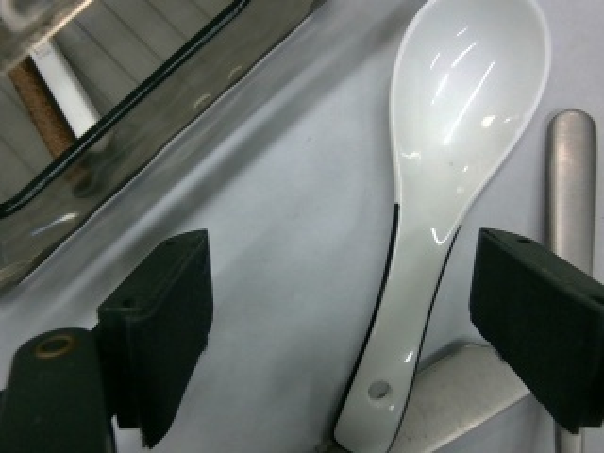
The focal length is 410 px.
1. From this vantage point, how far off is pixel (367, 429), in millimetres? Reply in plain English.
Along the camera's viewing axis, pixel (367, 429) is 112 millimetres out.
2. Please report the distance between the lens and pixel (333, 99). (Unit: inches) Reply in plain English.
Along the camera's viewing axis, pixel (333, 99) is 5.0 inches out.
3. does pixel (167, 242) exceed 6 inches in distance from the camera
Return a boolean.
false
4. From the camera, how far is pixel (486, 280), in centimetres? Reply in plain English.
From the lens, pixel (486, 280) is about 8.9 centimetres away.
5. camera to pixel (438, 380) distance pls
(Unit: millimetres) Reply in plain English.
From the viewpoint of this photo, pixel (438, 380) is 116 millimetres away.
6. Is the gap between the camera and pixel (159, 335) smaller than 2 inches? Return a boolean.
false
